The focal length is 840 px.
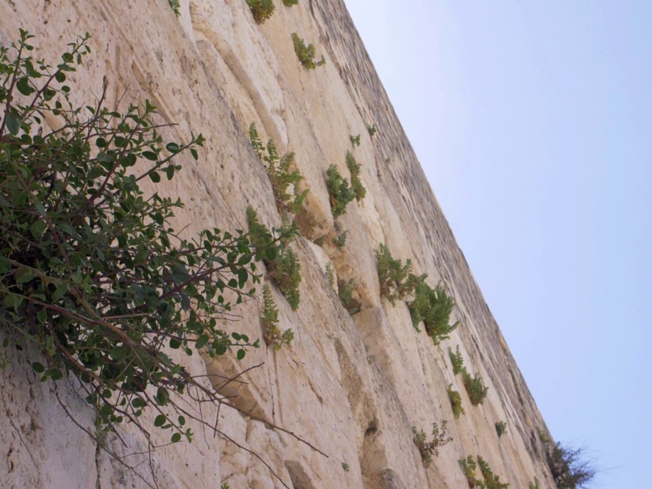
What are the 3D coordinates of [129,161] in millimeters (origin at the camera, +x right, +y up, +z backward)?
(-475, 199, -2036)

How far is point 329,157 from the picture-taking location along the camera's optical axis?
7094 millimetres

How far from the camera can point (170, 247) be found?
2.29 meters

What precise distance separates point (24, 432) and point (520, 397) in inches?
480

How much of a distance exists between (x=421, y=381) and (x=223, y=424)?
3904 millimetres

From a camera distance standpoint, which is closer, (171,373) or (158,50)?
(171,373)

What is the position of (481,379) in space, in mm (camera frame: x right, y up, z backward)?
(1734, -1514, -9410)

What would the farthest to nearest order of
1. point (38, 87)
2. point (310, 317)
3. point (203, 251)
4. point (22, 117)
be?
point (310, 317)
point (38, 87)
point (203, 251)
point (22, 117)

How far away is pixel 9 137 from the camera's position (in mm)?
1800

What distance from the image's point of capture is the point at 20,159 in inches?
74.0

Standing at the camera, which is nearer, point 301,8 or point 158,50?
point 158,50

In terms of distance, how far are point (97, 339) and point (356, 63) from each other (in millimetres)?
9375

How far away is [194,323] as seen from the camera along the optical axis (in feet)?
7.18

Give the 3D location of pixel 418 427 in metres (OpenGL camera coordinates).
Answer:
(0.69, -1.37, -6.30)

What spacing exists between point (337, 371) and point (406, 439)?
107cm

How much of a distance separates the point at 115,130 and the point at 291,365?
91.4 inches

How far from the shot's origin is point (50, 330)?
1.94m

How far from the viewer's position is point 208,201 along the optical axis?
12.5 feet

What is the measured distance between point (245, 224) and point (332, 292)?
3.99 feet

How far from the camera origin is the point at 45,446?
6.79 feet

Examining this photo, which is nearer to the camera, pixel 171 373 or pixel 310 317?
pixel 171 373

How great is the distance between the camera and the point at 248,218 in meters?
4.37

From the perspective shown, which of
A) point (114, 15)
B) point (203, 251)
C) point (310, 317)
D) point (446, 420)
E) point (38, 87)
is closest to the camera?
point (203, 251)
